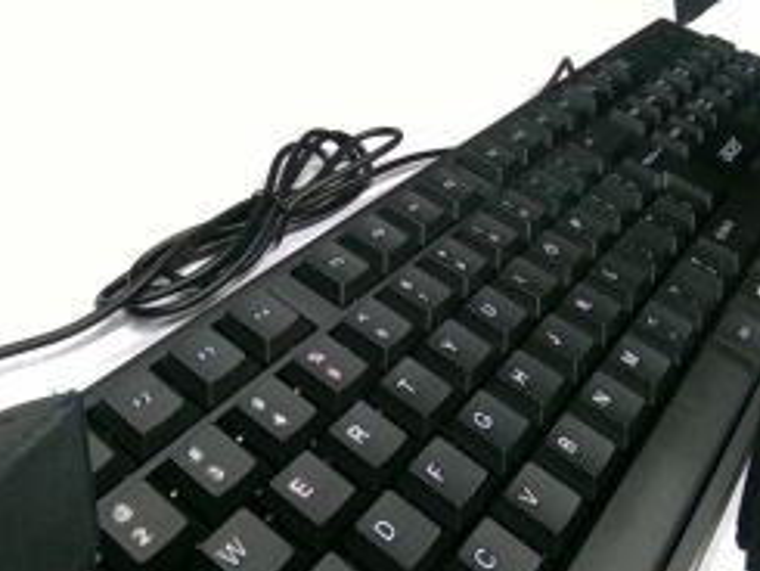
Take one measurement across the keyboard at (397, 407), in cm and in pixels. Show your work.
True size ~ 13.1 cm
Endpoints: (201, 317), (703, 547)
Size in pixels = sqrt((703 - 201)**2 + (547 - 317)**2) = 552 px
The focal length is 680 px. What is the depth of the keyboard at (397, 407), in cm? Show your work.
Distance = focal length * true size / size in pixels = 680 * 13.1 / 552 = 16.1 cm
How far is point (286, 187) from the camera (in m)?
0.231
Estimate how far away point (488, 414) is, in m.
0.160
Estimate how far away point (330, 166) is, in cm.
24.5
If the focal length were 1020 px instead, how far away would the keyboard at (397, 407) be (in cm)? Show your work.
Distance = focal length * true size / size in pixels = 1020 * 13.1 / 552 = 24.2 cm
